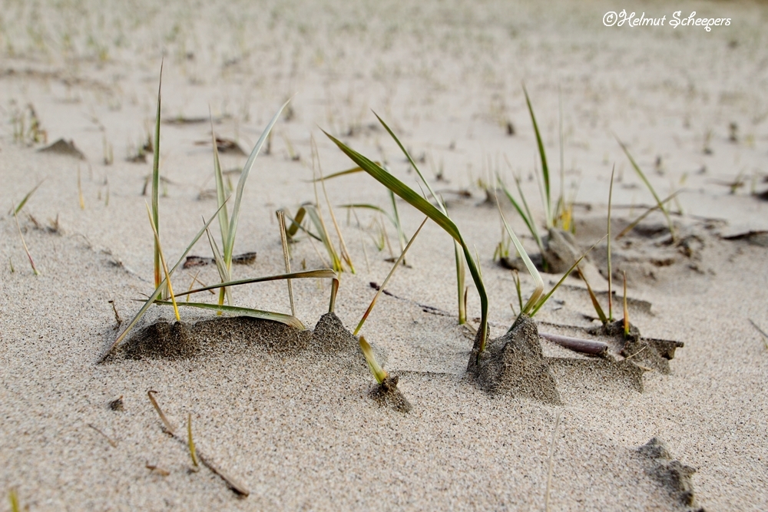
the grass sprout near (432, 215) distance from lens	49 centimeters
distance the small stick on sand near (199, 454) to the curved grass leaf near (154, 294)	9 centimeters
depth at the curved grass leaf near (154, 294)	48 centimeters
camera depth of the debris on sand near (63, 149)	92 centimeters
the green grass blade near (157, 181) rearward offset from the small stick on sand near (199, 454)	9 centimeters
